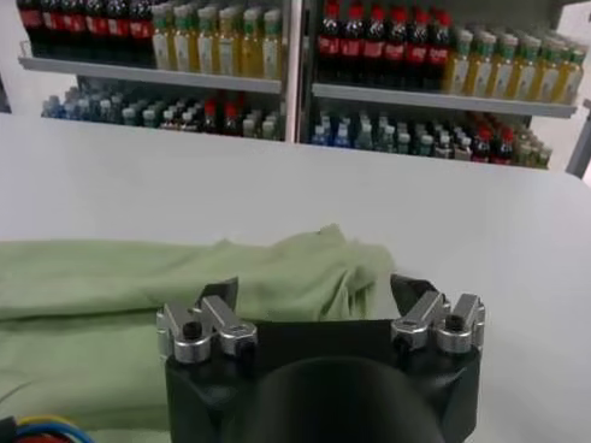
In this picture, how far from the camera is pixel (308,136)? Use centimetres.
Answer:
About 146.9 cm from the camera.
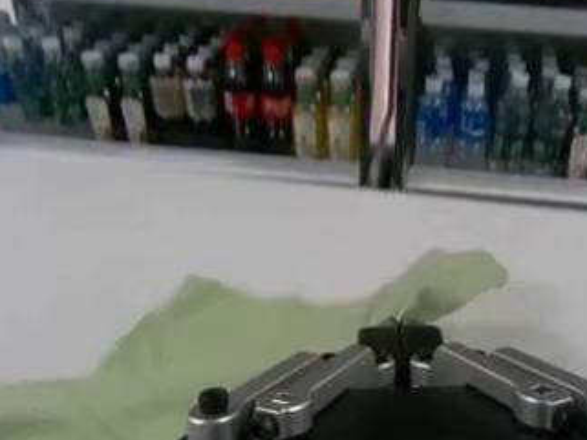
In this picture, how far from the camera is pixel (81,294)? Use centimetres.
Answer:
About 31.6 cm from the camera.
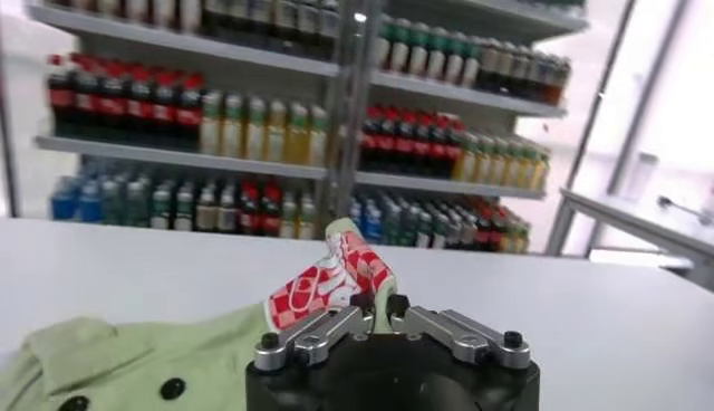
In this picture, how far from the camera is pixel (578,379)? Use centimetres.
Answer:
About 35.7 cm from the camera.
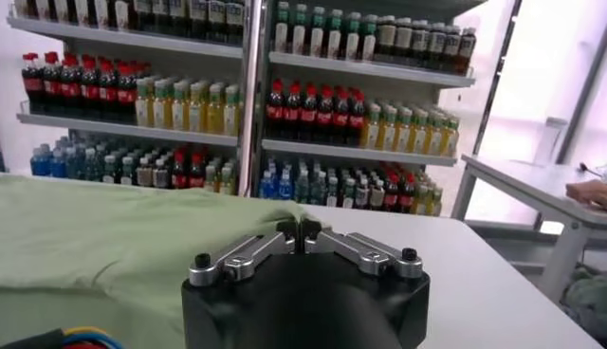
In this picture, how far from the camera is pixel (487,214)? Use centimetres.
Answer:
About 221.5 cm from the camera.
